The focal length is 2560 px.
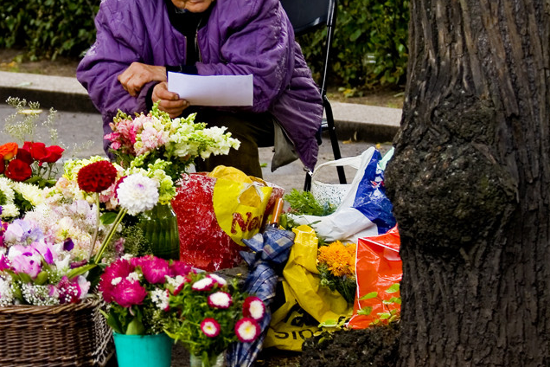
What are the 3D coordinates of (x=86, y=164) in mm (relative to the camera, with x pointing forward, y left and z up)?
(7845, 577, 57)

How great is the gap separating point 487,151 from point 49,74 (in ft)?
52.0

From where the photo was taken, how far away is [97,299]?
721 centimetres

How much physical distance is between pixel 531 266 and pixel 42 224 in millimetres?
1966

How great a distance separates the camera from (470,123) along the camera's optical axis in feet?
21.2

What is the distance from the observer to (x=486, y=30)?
6446mm

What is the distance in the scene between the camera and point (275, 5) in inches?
394

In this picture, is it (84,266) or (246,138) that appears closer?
(84,266)

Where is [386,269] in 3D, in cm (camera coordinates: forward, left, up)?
(790, -34, -27)

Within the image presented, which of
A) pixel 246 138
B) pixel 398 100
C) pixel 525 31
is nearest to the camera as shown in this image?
pixel 525 31

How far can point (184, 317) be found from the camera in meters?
6.59

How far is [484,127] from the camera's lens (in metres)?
6.45

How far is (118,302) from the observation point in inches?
261

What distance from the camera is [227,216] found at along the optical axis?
27.5 feet

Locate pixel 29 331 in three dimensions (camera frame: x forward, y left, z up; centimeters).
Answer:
(692, 66, -40)

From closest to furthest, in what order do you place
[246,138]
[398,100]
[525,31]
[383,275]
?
[525,31], [383,275], [246,138], [398,100]

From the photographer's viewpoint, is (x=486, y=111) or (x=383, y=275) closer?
(x=486, y=111)

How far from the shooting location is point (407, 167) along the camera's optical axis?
6575 mm

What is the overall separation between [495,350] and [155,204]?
1464 millimetres

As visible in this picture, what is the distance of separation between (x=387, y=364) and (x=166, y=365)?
65cm

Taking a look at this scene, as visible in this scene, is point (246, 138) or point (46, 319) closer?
point (46, 319)

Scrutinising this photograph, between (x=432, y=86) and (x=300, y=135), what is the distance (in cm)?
384

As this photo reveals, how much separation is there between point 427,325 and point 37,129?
1047 cm
